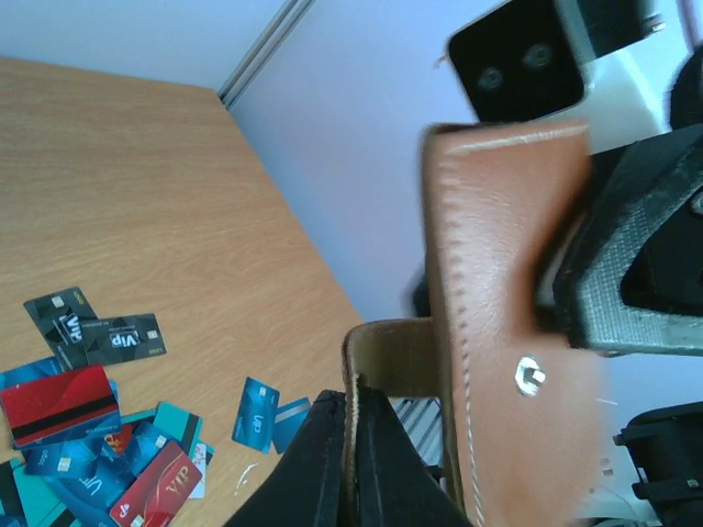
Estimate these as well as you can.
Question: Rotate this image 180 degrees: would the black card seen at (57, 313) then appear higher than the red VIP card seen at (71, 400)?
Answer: no

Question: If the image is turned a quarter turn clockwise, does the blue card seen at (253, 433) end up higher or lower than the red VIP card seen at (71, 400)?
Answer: lower

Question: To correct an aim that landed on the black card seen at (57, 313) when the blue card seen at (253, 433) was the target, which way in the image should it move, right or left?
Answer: right

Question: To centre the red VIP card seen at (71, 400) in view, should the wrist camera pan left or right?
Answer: left

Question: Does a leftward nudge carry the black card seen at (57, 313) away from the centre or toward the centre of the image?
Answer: away from the centre

